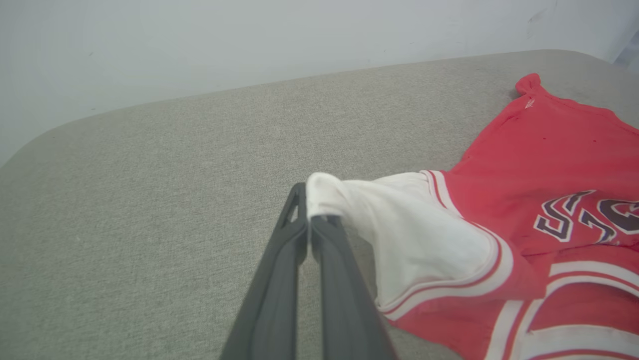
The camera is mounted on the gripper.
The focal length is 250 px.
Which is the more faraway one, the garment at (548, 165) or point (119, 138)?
Point (119, 138).

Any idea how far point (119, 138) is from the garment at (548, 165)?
50.1 cm.

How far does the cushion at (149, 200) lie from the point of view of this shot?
23.0 cm.

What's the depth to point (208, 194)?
23.3 cm.

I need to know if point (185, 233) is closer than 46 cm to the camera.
Yes.

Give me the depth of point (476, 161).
24.6 cm.

